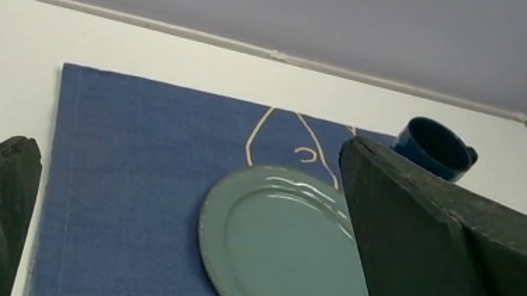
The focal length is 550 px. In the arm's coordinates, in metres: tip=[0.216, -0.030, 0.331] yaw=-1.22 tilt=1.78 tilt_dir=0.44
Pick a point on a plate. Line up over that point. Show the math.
Plate: pixel (281, 258)
Going straight down, the gripper lands: below the image
Gap right in the image ≈ 0.198 m
Gap up in the image ≈ 0.215 m
Image right, in the arm's axes = (cos(yaw), sin(yaw)) = (cos(-1.22), sin(-1.22)) = (0.344, -0.939)
Image up, in the arm's axes = (-sin(yaw), cos(yaw)) = (0.939, 0.344)
Move = gap right × image right + gap up × image up = 0.198 × (0.344, -0.939) + 0.215 × (0.939, 0.344) = (0.270, -0.112) m
Target = tip + move = (0.216, -0.030) + (0.270, -0.112) = (0.486, -0.142) m
Length of the move = √(0.270² + (-0.112)²) = 0.292 m
Lined up already (within 0.02 m)? 0.292 ≥ 0.02, so no
